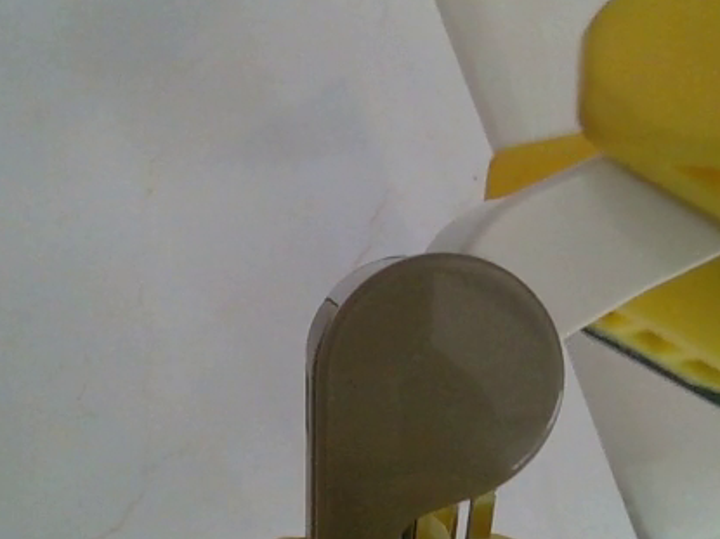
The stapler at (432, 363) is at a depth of 6.7 cm.
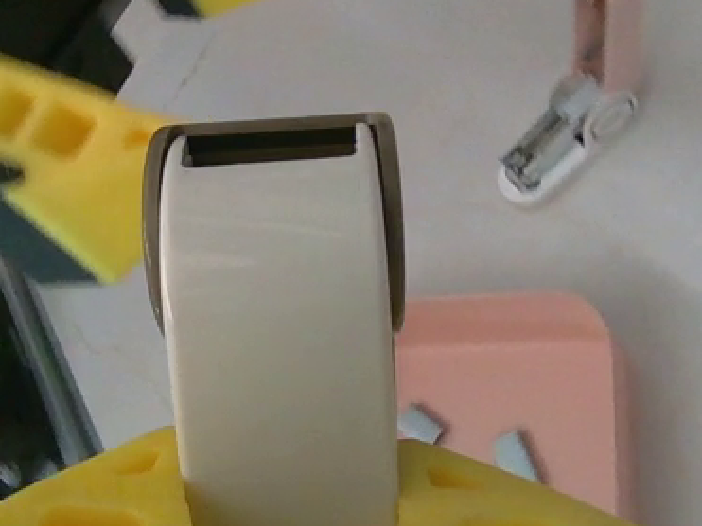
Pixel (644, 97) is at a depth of 32.2 cm.
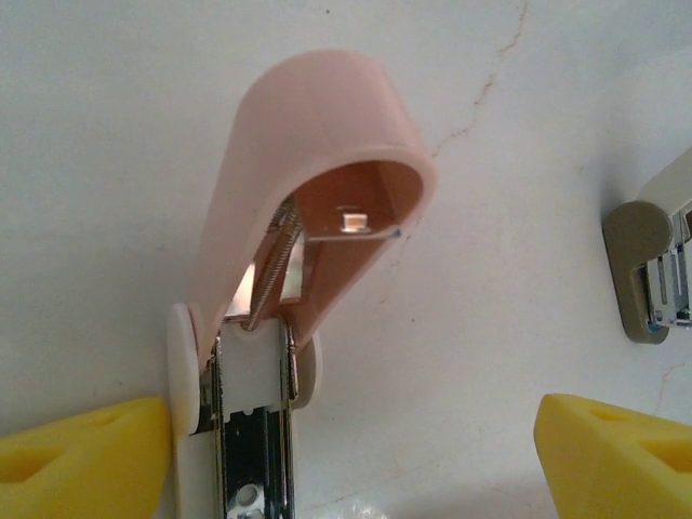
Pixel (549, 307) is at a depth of 16.6 cm.
